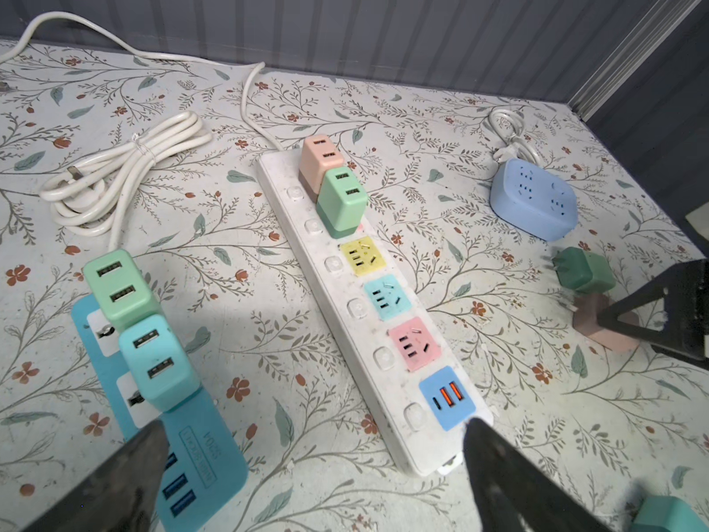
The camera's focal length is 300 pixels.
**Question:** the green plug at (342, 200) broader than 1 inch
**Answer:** yes

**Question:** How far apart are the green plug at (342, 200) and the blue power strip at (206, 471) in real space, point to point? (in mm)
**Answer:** My estimate is 196 millimetres.

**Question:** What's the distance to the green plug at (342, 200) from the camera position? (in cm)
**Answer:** About 24.4 centimetres.

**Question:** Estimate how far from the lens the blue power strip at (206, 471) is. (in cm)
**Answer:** Somewhere near 17.4 centimetres.

